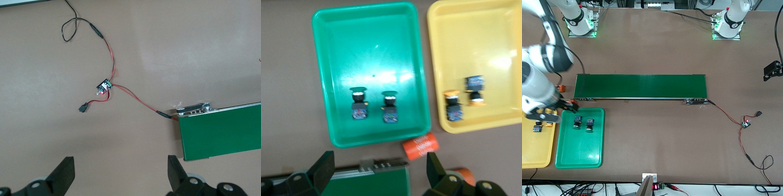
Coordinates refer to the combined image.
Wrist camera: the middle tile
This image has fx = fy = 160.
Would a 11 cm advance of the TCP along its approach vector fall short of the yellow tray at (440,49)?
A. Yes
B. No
A
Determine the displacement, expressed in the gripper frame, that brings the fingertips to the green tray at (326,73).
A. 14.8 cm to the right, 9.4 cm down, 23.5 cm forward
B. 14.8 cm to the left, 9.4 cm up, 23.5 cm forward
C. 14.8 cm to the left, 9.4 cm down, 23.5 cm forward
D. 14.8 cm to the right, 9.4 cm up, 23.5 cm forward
B
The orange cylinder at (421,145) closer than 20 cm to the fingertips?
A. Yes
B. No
B
